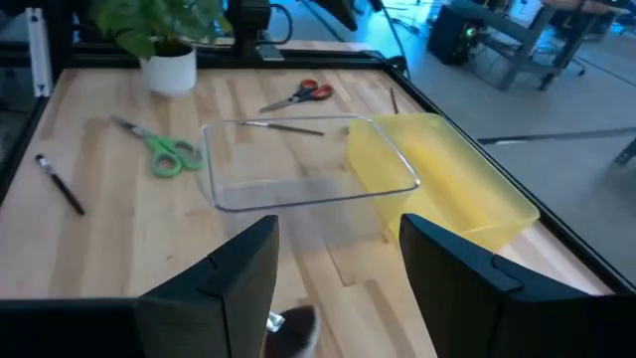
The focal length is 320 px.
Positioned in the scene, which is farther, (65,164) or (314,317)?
(65,164)

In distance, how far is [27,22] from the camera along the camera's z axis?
1.788 ft

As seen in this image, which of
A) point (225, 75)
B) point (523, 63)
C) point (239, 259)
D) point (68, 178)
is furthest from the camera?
point (523, 63)

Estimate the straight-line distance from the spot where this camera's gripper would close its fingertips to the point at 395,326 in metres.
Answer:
0.288

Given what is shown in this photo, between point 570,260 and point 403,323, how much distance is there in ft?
0.979

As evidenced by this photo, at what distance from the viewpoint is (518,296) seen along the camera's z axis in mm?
57

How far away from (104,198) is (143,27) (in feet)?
0.812

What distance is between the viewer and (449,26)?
3472mm

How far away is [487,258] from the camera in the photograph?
0.238 ft

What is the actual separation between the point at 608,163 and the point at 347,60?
2787 mm

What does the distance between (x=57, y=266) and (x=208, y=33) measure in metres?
0.375

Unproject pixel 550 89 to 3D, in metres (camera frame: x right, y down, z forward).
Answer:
(2.555, -0.953, 3.513)

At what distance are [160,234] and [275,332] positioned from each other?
0.600 feet

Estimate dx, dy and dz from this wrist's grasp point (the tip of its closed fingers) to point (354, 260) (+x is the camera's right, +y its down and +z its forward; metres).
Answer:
(0.036, 0.085, 0.296)

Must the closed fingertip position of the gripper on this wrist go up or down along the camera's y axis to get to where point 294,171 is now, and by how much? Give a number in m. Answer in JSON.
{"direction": "up", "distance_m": 0.027}

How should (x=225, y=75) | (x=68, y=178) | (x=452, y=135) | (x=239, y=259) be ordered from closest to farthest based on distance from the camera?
(x=239, y=259), (x=68, y=178), (x=452, y=135), (x=225, y=75)

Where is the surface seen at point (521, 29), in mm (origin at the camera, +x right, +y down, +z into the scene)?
(1966, -1420, 3084)

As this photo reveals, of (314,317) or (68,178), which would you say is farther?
(68,178)

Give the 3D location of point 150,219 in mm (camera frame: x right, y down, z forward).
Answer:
(-206, 52, 399)

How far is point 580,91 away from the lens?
358.8 cm

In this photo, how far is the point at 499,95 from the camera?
3169mm

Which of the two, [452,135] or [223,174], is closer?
[223,174]

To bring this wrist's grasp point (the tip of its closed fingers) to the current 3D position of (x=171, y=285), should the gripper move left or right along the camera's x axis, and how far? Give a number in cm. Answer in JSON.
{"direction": "left", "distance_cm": 3.9}

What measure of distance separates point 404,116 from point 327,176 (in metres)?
0.183

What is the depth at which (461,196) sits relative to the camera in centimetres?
53.2

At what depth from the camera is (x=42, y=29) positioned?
1.812ft

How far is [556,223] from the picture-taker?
1.656 ft
